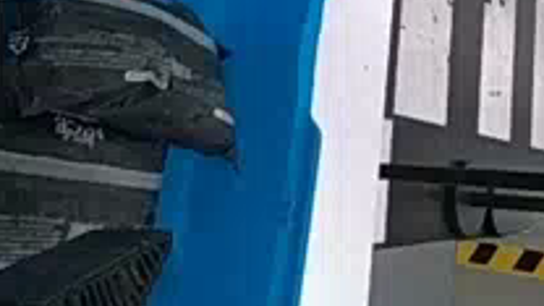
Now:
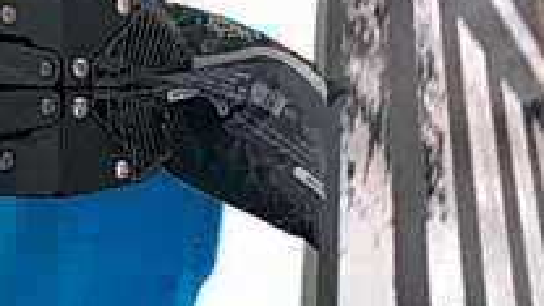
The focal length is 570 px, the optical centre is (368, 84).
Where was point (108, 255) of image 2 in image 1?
out of view
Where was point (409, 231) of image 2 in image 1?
[467, 13]
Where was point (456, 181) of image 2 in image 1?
out of view
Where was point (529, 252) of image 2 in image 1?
out of view
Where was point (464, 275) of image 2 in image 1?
[514, 59]
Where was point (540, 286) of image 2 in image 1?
out of view
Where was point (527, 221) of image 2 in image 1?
out of view
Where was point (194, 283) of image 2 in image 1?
out of view
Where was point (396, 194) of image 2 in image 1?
out of view
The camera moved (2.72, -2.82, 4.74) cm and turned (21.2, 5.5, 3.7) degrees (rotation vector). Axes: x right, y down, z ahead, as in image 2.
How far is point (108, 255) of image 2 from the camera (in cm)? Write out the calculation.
Match in image 1: out of view, so can't triangulate
Depth ≈ 28.7 cm
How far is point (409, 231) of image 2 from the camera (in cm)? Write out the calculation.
Match in image 1: (467, 13)
Lens distortion: small
Corrected for the turn = (467, 13) rotated by (-21.2, -5.5, -3.7) degrees = (414, 222)
Parallax in y = 222 - 231 = -9 px, too small to triangulate
Depth ≈ 237.0 cm
